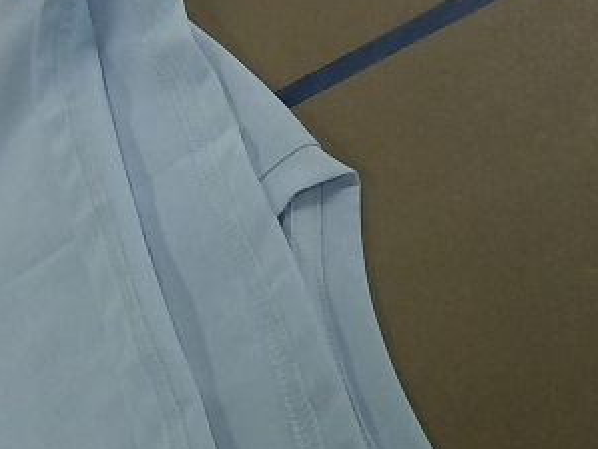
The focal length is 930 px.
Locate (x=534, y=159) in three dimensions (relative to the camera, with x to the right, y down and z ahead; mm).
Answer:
(75, -21, 294)

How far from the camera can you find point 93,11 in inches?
16.11

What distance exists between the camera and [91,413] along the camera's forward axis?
320 mm

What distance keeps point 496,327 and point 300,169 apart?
0.092 metres

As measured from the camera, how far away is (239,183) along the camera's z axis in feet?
1.098

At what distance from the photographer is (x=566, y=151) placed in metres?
0.290

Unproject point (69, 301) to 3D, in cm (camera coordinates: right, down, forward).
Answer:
(-8.5, 2.9, 34.5)

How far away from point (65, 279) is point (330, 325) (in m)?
0.111

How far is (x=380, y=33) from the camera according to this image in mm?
340

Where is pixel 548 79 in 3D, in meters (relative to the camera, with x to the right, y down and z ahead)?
(0.082, -0.047, 0.304)

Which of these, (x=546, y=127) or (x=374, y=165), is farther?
(x=374, y=165)

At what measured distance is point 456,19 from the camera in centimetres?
32.9

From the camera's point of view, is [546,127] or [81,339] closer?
[546,127]

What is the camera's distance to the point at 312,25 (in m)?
0.355

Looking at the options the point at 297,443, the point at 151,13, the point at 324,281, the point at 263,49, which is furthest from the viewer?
the point at 151,13

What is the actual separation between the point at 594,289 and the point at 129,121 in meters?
0.194

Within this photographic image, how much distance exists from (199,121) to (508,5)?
12.1cm

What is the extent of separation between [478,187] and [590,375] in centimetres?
7.2

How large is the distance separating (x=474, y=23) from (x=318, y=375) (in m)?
0.134

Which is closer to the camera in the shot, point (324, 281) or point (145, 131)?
point (324, 281)

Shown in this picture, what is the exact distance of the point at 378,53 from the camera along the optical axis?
1.104ft

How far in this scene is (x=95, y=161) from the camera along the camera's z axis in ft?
1.209

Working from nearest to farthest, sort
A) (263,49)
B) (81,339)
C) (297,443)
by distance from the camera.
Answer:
(297,443) → (81,339) → (263,49)
